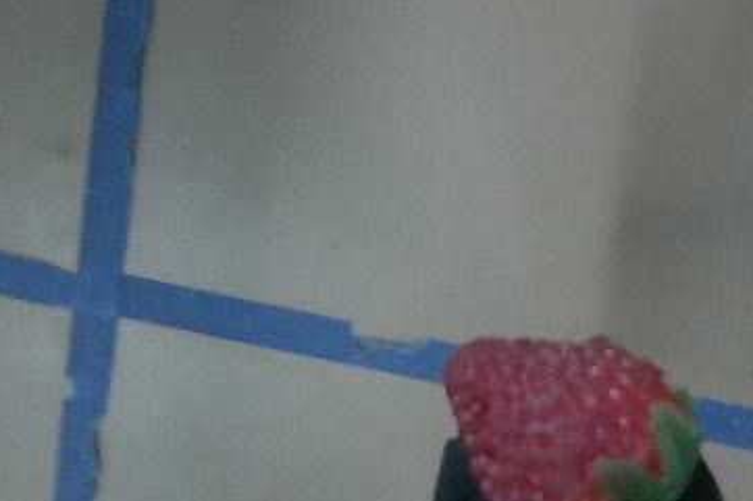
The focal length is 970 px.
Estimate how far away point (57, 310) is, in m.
0.204
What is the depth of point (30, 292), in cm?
20.3
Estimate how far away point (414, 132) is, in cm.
19.2
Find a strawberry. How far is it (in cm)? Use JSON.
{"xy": [579, 439], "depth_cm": 12.0}
